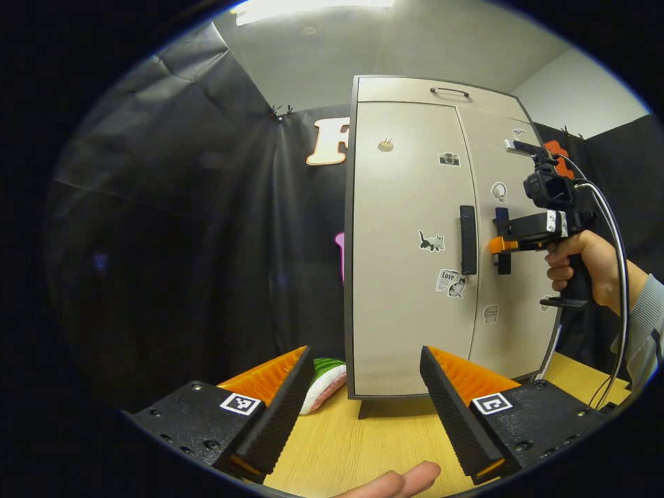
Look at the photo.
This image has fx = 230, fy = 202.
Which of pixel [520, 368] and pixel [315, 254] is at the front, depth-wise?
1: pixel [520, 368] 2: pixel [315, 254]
1
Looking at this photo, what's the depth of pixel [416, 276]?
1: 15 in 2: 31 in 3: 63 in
1
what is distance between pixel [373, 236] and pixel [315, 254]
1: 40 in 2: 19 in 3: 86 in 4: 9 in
2
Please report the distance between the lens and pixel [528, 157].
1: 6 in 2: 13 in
2
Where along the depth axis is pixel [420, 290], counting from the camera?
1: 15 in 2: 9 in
1
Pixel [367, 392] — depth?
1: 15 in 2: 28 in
1
